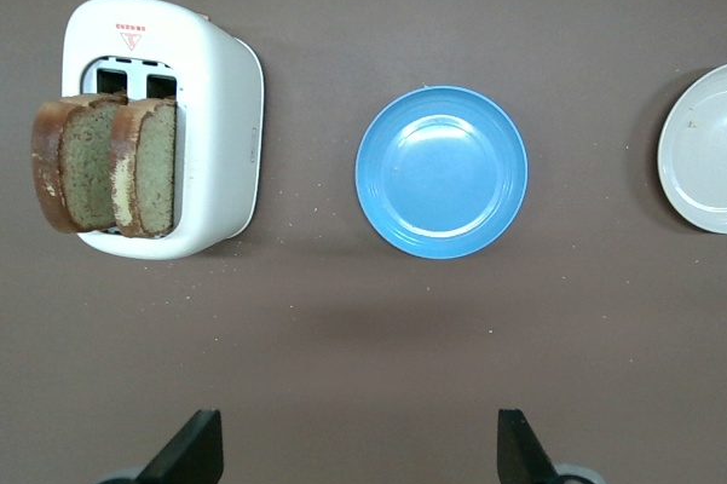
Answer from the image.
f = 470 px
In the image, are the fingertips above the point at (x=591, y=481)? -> yes
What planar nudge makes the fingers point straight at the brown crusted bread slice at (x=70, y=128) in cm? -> 22.0 to the left / 12.8 up
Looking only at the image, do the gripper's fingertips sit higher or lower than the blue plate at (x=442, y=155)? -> lower
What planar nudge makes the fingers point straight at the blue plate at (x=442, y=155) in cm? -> 6.9 to the right / 13.0 up
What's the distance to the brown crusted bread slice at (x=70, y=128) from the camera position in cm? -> 33.3
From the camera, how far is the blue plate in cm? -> 55.3
